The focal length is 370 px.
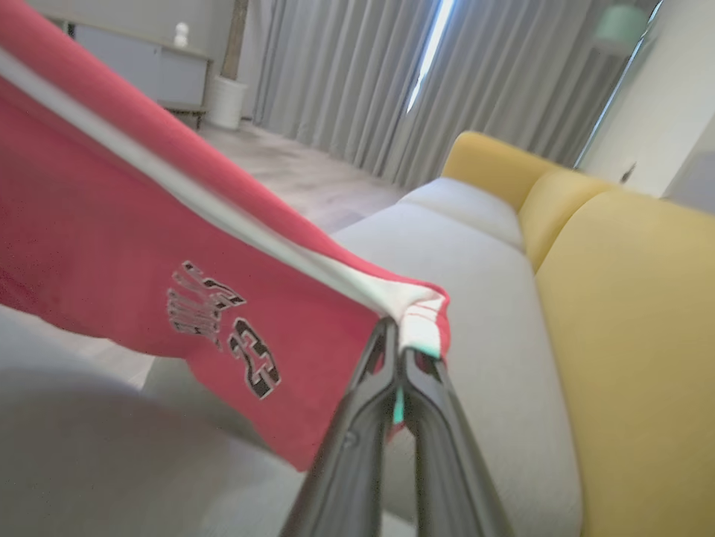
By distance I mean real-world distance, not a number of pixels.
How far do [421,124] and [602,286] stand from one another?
112.77 inches

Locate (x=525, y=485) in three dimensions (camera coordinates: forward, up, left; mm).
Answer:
(370, -240, -185)

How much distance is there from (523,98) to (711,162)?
2.127 metres

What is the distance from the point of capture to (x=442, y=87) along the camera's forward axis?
310.8cm

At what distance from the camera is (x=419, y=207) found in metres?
1.296

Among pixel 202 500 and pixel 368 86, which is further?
pixel 368 86

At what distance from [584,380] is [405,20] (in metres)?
3.323

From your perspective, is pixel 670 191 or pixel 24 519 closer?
pixel 24 519

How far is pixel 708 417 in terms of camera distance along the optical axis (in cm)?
31.1

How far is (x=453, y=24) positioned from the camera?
2958mm

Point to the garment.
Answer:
[106, 217]

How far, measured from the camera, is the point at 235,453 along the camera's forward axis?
29.4cm

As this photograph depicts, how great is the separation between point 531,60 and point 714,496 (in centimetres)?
330.3

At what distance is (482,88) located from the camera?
3000 mm

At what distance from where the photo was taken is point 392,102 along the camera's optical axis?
328.1cm

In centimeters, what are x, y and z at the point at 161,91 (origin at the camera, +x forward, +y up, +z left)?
(236.3, 104.7, 115.8)

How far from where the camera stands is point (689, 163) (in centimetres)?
118.1

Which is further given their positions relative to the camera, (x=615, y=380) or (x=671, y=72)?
(x=671, y=72)
